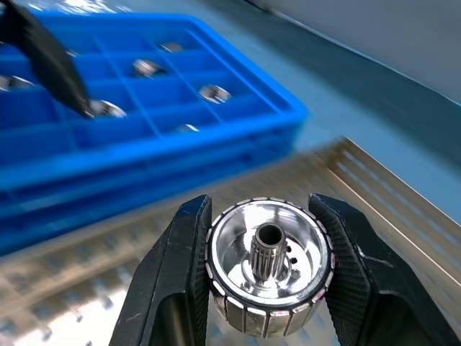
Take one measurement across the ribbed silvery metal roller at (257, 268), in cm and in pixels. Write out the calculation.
True size ≈ 3.2 cm
Opposite edges: (210, 279), (332, 253)
Apparent size = √((332 - 210)² + (279 - 253)²) = 125 px
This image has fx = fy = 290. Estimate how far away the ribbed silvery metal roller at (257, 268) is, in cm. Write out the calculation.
Distance = focal length × true size / apparent size = 290 × 3.2 / 125 = 7.4 cm
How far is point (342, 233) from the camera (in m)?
0.072
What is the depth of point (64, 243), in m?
0.171
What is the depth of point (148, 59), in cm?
29.3
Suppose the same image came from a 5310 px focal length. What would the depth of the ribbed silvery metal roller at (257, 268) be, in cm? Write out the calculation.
Distance = focal length × true size / apparent size = 5310 × 3.2 / 125 = 135.9 cm
